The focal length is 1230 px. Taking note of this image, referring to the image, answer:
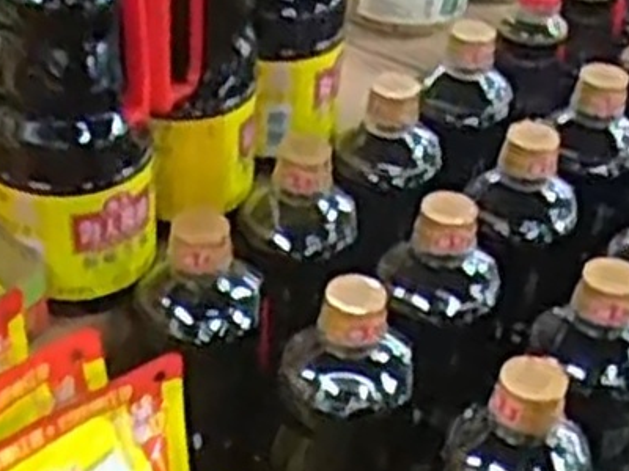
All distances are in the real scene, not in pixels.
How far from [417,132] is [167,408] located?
12.83 inches

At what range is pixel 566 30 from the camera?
1.04 metres

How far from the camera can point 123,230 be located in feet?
2.37

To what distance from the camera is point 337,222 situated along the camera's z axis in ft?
2.69

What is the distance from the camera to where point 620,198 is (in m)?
0.91

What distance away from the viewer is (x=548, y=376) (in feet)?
2.04

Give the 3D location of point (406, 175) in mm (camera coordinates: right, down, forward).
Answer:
(64, -42, 880)

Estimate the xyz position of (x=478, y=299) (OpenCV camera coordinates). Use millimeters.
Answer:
(101, 40, 766)

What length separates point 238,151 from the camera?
2.654 feet

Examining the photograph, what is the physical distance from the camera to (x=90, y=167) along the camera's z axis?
702 millimetres

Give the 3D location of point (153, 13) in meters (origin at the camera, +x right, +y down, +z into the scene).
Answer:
(-0.094, -0.129, 0.724)

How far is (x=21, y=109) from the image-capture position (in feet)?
2.20

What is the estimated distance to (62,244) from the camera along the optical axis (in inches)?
27.97
